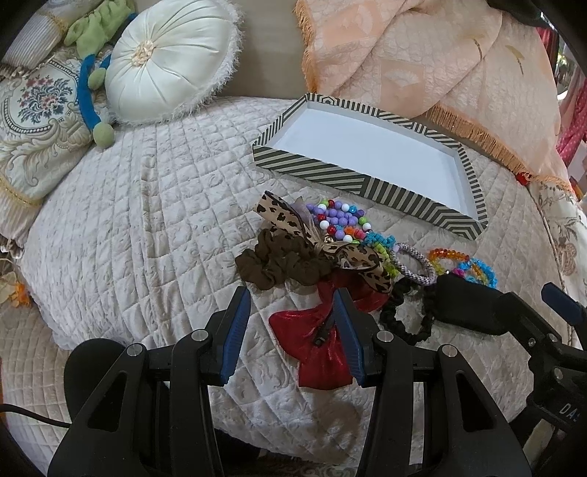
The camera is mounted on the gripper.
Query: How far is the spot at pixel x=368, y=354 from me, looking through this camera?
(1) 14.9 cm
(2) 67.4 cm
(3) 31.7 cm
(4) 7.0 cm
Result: (4)
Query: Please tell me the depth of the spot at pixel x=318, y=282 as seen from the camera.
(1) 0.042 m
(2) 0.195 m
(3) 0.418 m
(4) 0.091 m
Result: (2)
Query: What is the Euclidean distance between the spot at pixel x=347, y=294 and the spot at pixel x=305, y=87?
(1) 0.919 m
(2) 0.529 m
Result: (2)
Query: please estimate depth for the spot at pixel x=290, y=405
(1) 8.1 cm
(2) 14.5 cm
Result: (2)
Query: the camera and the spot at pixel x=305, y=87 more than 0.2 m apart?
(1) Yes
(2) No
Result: (1)
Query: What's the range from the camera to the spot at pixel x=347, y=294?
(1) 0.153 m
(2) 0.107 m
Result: (2)
